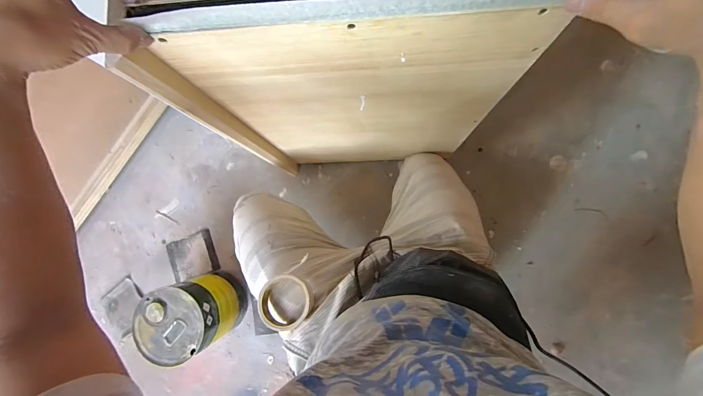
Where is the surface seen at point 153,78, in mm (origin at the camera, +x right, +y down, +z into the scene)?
(-204, -124, 330)

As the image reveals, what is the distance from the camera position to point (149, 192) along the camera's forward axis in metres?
0.915

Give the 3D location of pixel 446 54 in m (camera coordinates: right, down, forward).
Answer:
(0.099, -0.150, 0.334)

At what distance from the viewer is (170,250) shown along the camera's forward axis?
89.7 centimetres

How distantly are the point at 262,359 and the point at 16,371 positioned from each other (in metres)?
0.669

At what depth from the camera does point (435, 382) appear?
267mm

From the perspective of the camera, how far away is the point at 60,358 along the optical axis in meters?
0.258

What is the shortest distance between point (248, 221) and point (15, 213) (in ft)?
1.298

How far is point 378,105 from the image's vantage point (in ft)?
1.552

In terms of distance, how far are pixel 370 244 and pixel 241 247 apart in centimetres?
25.4

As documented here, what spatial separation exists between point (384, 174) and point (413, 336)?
0.511 metres

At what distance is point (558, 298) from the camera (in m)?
0.754

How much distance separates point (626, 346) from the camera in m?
0.698

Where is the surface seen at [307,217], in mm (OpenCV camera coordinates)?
(-90, 40, 650)

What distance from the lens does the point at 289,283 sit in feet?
1.786

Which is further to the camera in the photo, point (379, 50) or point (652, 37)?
point (379, 50)

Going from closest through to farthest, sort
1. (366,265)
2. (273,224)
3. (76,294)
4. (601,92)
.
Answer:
1. (76,294)
2. (366,265)
3. (273,224)
4. (601,92)

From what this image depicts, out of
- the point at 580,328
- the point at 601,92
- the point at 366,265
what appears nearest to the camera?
the point at 366,265

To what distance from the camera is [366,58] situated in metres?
0.344

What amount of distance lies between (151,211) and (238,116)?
0.599 metres

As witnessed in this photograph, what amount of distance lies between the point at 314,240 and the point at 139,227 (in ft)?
2.004

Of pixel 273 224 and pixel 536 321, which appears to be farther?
pixel 536 321
